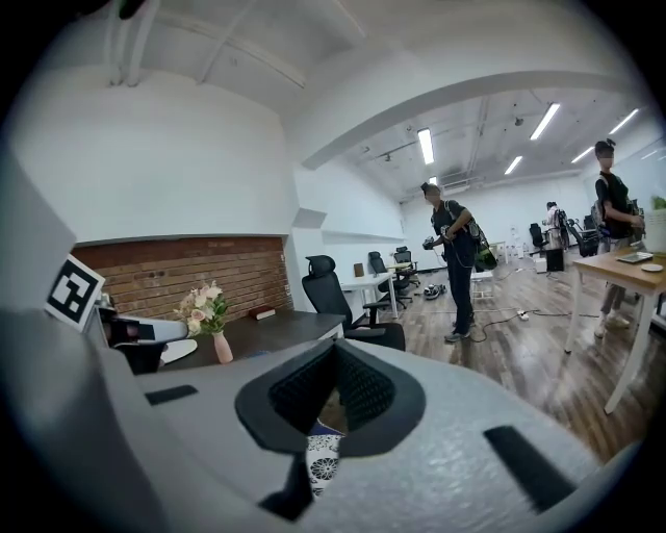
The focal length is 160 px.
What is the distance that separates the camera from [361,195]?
3.213 m

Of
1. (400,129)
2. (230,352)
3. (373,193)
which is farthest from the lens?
(373,193)

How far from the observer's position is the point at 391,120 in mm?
1039

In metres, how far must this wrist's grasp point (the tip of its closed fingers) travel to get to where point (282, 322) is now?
1.056

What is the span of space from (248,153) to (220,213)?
78.0 cm

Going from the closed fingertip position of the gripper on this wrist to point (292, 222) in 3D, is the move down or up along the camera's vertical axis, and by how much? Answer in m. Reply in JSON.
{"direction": "up", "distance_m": 0.488}

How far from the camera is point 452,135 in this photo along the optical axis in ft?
7.797

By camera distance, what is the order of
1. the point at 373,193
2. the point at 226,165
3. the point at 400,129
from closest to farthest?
1. the point at 226,165
2. the point at 400,129
3. the point at 373,193

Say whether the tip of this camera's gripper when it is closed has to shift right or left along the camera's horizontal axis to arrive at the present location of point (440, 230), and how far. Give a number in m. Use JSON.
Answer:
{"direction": "right", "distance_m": 1.212}

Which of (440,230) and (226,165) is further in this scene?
(440,230)

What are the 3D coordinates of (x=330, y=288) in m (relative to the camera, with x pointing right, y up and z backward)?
(-0.032, -0.216, -1.322)

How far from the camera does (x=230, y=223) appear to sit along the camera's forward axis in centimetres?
119.2

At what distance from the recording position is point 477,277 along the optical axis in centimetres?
221.3

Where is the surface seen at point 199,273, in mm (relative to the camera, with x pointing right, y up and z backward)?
(-1106, -81, -1062)

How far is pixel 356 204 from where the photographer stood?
2.939 meters

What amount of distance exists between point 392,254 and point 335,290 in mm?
3482

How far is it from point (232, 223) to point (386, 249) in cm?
365.6

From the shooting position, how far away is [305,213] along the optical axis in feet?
5.230

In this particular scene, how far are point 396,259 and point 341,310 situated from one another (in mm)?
3457

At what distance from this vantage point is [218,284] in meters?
1.162

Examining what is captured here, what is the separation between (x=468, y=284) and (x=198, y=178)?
2829mm

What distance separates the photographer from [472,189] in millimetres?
4182

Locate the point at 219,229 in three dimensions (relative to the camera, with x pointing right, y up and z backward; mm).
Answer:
(-947, 279, -1117)

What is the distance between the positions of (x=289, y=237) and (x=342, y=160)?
225.7 cm

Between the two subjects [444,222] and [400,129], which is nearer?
[444,222]

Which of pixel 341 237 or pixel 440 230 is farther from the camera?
pixel 341 237

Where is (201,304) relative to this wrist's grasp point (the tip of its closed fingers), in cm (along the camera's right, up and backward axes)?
(-44.8, -8.8, -33.1)
